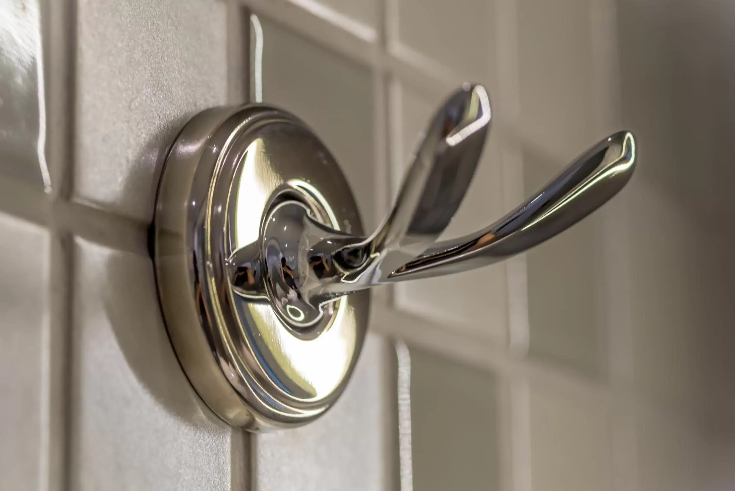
Before I pick it up, is the wall-mounted hardware wider than 3 centimetres?
A) No
B) Yes
B
Before I go further, how long is the round escutcheon plate @ (206, 280)?
A) 5.2 centimetres
B) 3.3 centimetres
A
How much does the square tile @ (474, 213) measure along its longest side?
A) 5.4 centimetres
B) 3.0 centimetres
A
Which object has the greater depth, the round escutcheon plate @ (206, 280) or the square tile @ (474, 213)?
A) the round escutcheon plate
B) the square tile
B
